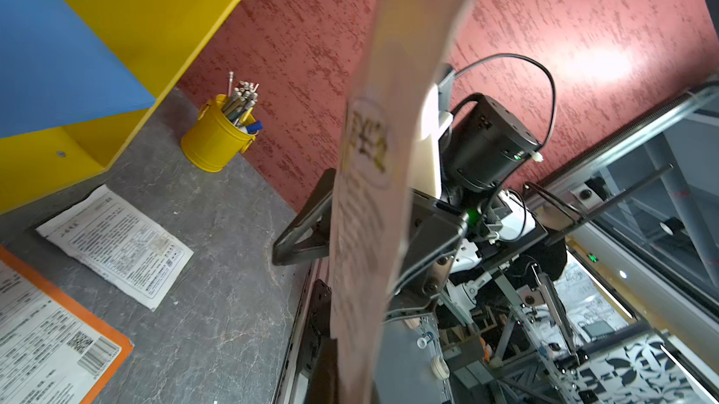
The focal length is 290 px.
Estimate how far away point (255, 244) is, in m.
0.568
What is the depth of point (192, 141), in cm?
54.7
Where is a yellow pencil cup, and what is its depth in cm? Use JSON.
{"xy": [214, 140], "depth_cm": 53.6}
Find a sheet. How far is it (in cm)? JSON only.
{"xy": [102, 233], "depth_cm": 35.6}
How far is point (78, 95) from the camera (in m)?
0.273
